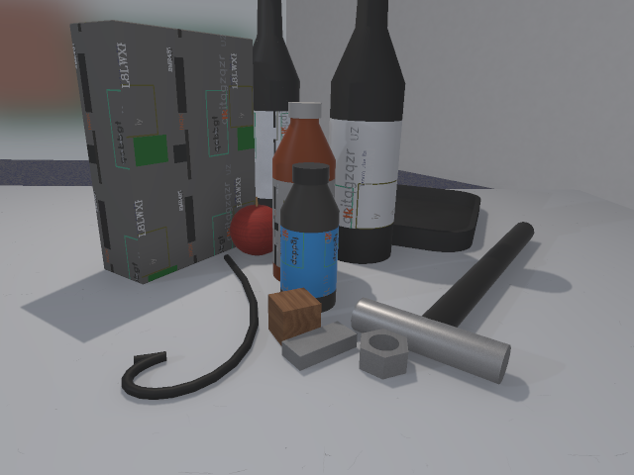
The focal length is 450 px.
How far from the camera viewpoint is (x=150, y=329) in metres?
0.35

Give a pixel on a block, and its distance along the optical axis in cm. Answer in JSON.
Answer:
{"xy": [318, 344], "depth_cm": 31.3}

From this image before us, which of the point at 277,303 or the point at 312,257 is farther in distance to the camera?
the point at 312,257

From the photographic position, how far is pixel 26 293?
0.40m

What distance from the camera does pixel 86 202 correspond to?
693 millimetres

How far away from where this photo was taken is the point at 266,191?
1.902 ft

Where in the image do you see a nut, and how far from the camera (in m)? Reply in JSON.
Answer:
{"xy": [381, 359], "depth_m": 0.292}

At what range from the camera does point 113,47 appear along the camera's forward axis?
356mm

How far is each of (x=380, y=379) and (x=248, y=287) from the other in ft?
0.53

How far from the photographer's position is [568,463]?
0.768 ft

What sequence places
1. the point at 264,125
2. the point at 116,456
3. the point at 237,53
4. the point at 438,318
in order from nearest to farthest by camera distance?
1. the point at 116,456
2. the point at 438,318
3. the point at 237,53
4. the point at 264,125

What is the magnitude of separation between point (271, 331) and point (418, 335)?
0.11 m

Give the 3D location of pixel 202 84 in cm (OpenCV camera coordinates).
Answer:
(-11.1, -14.8, 43.4)

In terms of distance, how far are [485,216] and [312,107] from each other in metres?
0.39

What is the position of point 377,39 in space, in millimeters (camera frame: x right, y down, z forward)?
(58, -190, 428)

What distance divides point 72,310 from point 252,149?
24.9cm

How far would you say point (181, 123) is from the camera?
1.386 feet

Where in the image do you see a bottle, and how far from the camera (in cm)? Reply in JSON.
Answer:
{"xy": [310, 235], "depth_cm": 35.4}

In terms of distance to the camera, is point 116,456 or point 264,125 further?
point 264,125

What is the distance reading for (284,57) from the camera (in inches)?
21.47
